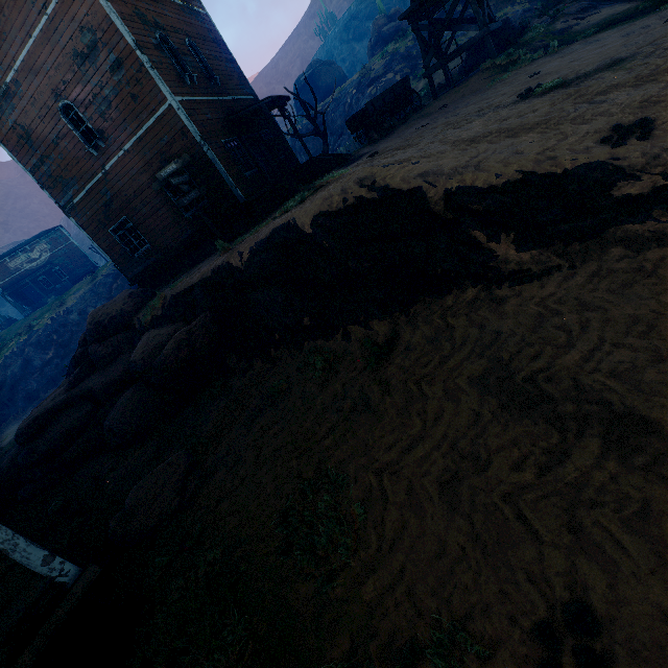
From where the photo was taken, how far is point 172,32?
43.7 ft

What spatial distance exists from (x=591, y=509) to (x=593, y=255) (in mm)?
3543

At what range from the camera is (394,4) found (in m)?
49.2

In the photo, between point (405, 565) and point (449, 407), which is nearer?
point (405, 565)

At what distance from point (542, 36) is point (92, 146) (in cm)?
1839

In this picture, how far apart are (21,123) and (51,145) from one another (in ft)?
4.10

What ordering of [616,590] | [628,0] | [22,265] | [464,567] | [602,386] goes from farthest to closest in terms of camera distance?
[22,265] > [628,0] > [602,386] > [464,567] > [616,590]

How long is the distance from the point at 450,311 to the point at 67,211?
18024 mm

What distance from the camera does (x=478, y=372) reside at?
420 cm

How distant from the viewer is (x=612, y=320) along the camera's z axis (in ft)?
12.2

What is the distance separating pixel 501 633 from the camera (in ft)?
7.38

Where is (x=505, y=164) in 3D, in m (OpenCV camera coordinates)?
(3.05, -3.02, 5.94)

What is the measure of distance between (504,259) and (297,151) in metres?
34.9

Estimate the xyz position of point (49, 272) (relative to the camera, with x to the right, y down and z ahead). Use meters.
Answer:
(-37.18, -7.98, 43.66)

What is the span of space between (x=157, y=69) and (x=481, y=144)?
457 inches

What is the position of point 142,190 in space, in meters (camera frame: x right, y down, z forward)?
(-8.04, -6.02, 14.02)

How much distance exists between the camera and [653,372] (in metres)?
3.04

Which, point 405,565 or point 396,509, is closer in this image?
point 405,565

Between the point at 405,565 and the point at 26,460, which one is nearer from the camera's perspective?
the point at 405,565

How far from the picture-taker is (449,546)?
2.84m

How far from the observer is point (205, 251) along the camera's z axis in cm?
1524

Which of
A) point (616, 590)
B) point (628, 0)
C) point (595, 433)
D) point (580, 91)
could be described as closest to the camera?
point (616, 590)

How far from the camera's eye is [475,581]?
2.56 meters
